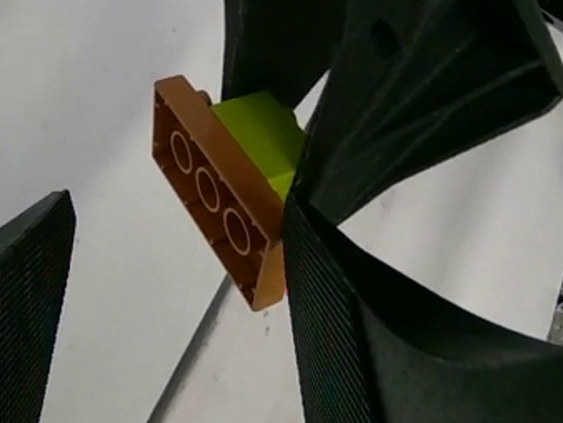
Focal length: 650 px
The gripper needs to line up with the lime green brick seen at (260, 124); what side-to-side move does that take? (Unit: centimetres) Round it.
right by 2 cm

